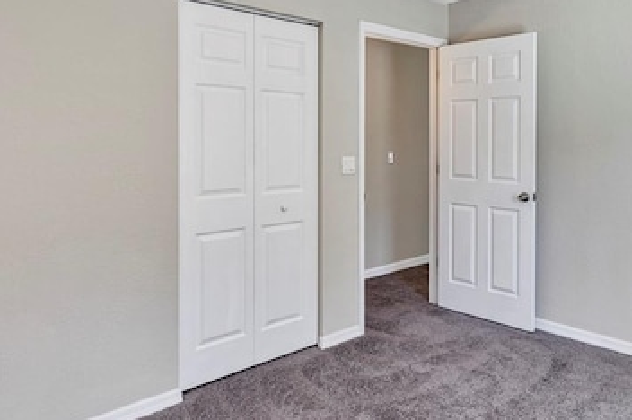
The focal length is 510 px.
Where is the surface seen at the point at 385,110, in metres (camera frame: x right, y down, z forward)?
(0.70, -0.99, 4.87)

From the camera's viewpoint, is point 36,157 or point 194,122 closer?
point 36,157

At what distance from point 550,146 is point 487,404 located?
5.73ft

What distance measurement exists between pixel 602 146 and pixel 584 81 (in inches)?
17.6

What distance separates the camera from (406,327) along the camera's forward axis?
3.64 metres

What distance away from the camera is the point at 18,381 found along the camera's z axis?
7.97 feet

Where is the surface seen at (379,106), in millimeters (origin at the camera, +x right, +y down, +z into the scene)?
(641, -1022, 4839)

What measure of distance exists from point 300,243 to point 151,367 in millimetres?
1035

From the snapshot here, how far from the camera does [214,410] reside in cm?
275

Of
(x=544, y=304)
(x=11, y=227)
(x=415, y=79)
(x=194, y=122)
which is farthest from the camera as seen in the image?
(x=415, y=79)

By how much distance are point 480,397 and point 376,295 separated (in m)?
1.79

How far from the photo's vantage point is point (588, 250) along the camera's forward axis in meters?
3.15

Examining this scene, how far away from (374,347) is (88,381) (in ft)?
5.17

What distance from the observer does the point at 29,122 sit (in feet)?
7.58

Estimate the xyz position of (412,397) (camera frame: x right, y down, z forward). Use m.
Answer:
(0.52, 0.95, 2.70)

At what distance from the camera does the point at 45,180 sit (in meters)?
2.37

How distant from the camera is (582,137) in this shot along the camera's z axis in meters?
3.08

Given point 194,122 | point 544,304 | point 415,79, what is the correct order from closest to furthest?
point 194,122
point 544,304
point 415,79

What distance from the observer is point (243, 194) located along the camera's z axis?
119 inches

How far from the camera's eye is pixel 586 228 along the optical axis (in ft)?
10.3

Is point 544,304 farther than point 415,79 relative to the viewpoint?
No

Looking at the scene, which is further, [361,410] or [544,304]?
[544,304]

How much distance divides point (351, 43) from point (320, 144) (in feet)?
2.33
